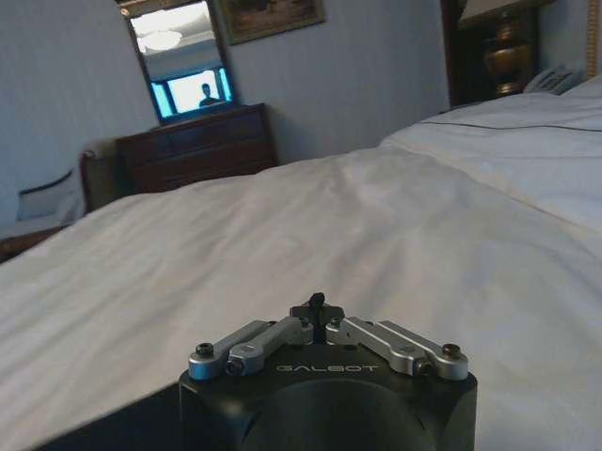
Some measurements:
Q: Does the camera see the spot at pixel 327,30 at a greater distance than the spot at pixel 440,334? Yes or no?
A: yes
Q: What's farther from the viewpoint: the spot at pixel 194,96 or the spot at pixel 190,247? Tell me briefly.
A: The spot at pixel 194,96.
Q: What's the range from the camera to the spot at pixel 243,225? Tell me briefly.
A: Around 0.74 m.
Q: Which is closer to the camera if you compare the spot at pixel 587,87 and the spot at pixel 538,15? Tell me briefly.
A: The nearer one is the spot at pixel 587,87.
